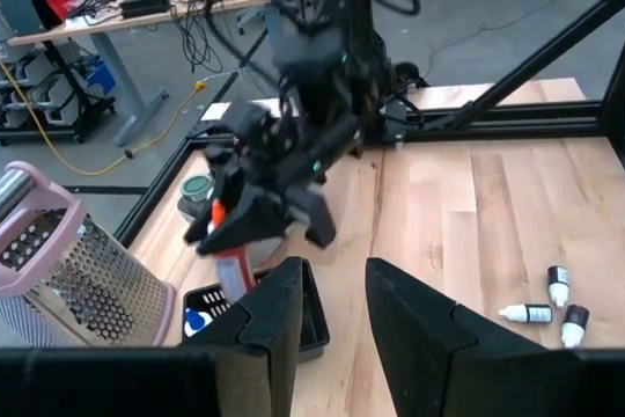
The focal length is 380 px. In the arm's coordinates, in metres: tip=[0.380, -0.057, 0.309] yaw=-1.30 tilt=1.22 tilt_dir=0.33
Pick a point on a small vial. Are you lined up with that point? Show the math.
Small vial: pixel (526, 313)
Spot straight below the gripper: below the picture
Error right in the picture ≈ 0.181 m
Error up in the picture ≈ 0.159 m
Picture right, in the arm's axes = (cos(yaw), sin(yaw)) = (cos(-1.30), sin(-1.30)) = (0.267, -0.964)
Picture up, in the arm's axes = (-sin(yaw), cos(yaw)) = (0.964, 0.267)
Move = error right × picture right + error up × picture up = 0.181 × (0.267, -0.964) + 0.159 × (0.964, 0.267) = (0.202, -0.132) m
Goal = tip + move = (0.380, -0.057) + (0.202, -0.132) = (0.582, -0.189) m
Distance to move = √(0.202² + (-0.132)²) = 0.241 m
Lined up (within 0.02 m)? 0.241 ≥ 0.02, so no
